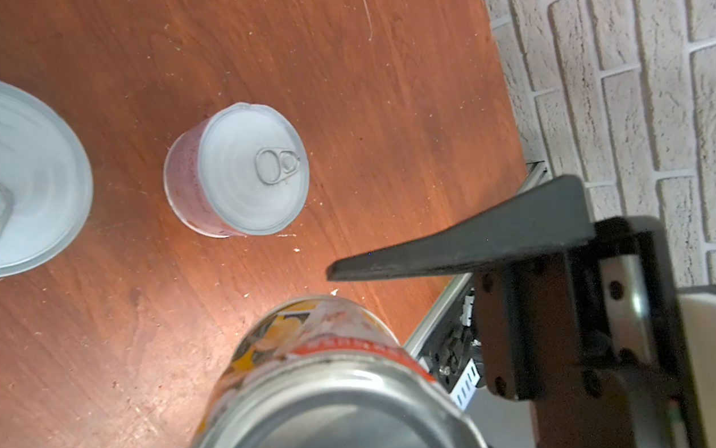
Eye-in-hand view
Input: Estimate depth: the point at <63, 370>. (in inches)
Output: 8.2 inches
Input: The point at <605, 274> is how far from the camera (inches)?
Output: 5.0 inches
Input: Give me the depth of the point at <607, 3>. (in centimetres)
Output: 52.5 centimetres
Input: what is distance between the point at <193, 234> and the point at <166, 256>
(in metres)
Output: 0.023 metres
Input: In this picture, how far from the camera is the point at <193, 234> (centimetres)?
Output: 26.4 centimetres
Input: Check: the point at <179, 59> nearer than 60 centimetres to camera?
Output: yep
